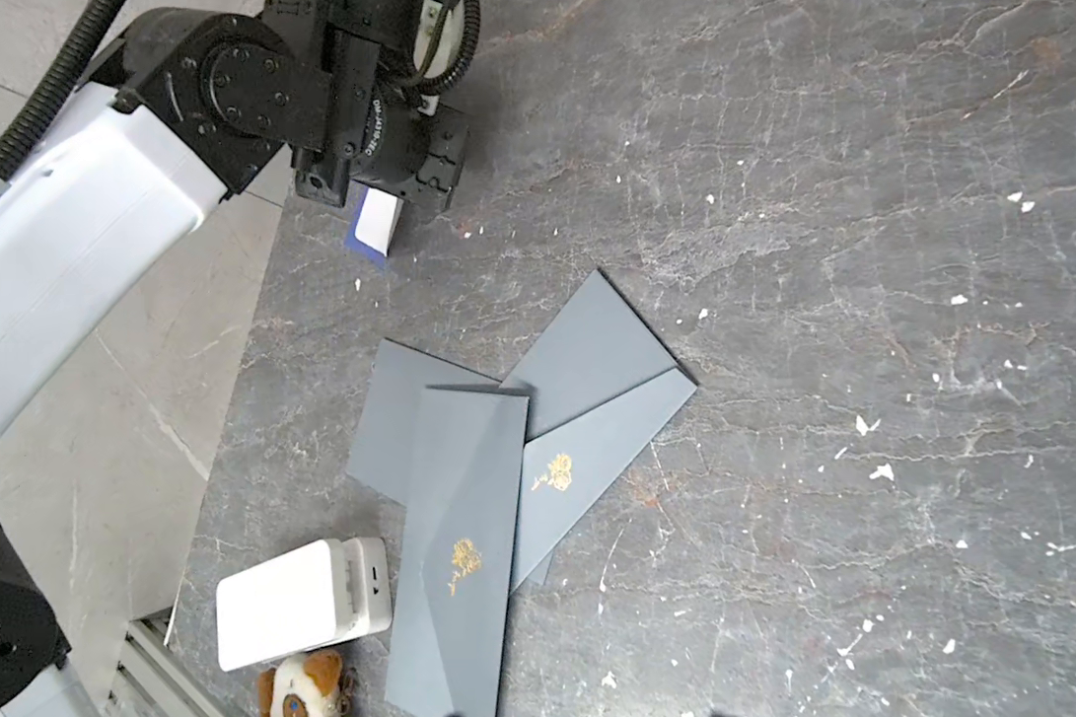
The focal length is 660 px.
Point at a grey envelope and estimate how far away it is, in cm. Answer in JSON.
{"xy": [470, 425], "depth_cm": 48.4}
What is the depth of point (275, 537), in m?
0.59
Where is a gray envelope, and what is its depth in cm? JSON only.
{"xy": [583, 454], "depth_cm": 43.3}
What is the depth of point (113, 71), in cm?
28.6
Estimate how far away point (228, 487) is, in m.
0.64
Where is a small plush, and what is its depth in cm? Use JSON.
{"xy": [307, 688], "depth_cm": 48.5}
